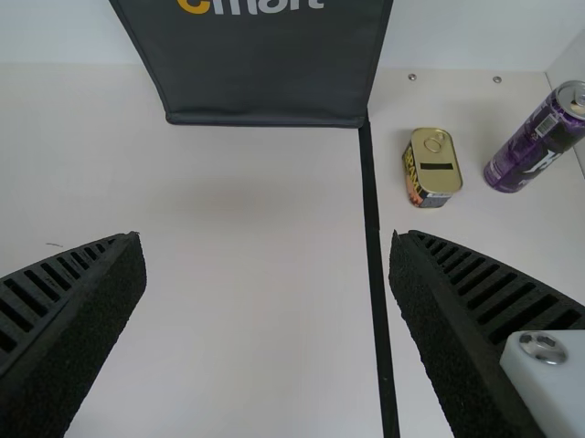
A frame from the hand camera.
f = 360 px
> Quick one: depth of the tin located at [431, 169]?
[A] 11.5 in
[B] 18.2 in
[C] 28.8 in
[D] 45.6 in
B
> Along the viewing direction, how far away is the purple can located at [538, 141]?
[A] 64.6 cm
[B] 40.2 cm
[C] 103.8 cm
B
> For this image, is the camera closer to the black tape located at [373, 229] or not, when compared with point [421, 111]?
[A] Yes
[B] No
A
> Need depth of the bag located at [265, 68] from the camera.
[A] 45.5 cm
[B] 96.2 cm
A
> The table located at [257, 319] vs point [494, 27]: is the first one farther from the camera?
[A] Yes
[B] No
B
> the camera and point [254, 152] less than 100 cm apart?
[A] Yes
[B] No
A
